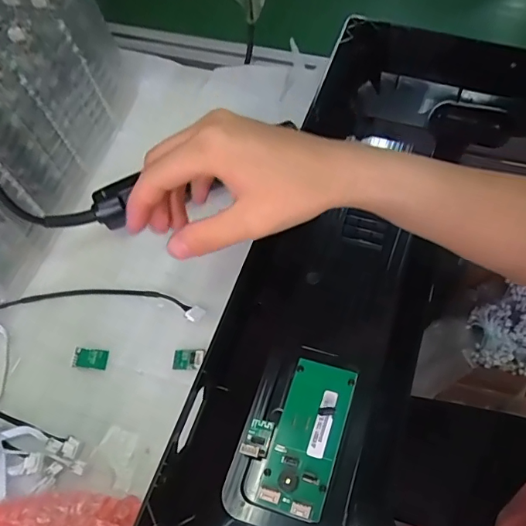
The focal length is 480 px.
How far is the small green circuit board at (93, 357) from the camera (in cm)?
38.7
